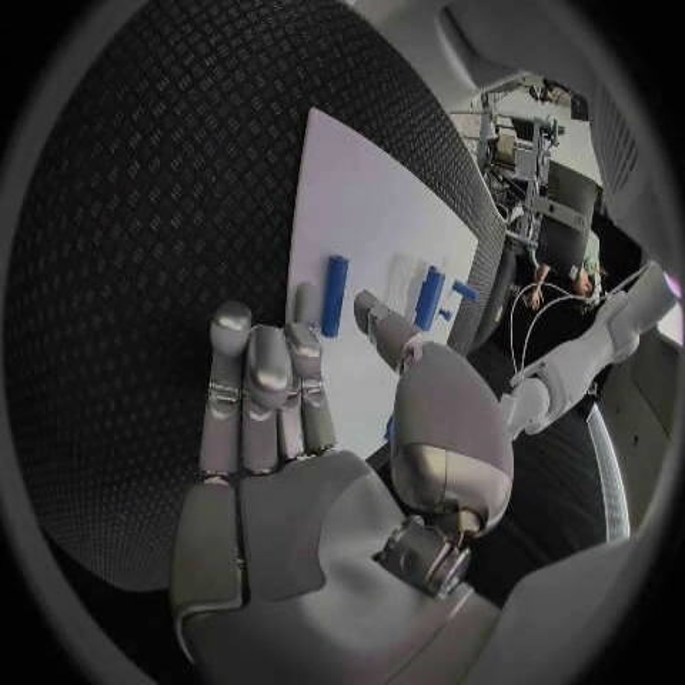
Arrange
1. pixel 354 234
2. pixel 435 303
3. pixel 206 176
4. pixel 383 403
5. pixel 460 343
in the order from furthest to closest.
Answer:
pixel 460 343, pixel 383 403, pixel 435 303, pixel 354 234, pixel 206 176

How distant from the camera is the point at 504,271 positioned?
0.990m

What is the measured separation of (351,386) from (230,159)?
0.664 feet

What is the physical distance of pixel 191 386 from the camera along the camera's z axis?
0.110m

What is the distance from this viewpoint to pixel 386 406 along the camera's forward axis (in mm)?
308

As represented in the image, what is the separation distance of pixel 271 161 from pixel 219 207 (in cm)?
3.8

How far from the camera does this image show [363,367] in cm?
21.8

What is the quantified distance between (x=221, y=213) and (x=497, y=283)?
59.74 inches

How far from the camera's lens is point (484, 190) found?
0.270 m

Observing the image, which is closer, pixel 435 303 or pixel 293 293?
pixel 293 293

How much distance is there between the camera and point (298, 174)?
0.332 ft

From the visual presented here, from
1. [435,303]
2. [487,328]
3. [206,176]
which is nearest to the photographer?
[206,176]

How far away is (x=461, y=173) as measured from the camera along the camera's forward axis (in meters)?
0.201

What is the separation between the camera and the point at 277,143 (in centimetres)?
8.6

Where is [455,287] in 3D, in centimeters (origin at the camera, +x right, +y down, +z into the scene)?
(19.5, -7.0, 27.3)

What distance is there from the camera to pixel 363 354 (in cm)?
20.9

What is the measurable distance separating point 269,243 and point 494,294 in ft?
4.999

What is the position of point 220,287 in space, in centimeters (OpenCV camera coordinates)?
(-7.1, -2.6, 10.1)

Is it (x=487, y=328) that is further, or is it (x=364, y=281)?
(x=487, y=328)

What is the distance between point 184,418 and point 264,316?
91 mm

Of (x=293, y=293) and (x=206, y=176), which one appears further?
(x=293, y=293)

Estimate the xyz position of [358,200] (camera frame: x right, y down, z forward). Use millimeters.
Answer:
(17, -87, 132)
